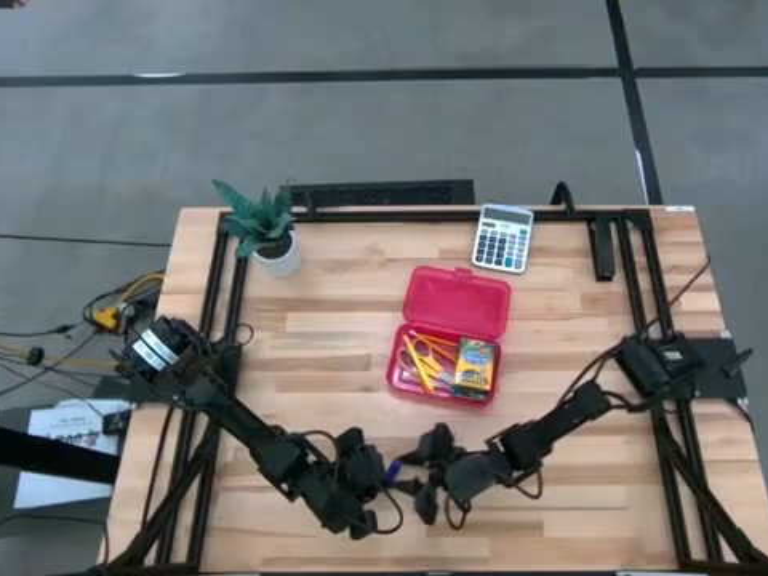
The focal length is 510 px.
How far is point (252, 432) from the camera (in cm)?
72.2
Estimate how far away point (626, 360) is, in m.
0.701
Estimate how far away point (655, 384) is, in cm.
67.8
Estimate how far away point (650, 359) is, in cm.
69.0
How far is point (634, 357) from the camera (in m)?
0.695
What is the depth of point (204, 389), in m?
0.662
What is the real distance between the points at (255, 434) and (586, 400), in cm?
46.9
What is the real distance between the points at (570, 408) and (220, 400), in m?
0.483
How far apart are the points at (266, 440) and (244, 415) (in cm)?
6.3
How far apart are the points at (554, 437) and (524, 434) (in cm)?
6.0
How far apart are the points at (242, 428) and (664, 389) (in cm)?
58.0
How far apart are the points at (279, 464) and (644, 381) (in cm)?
53.8
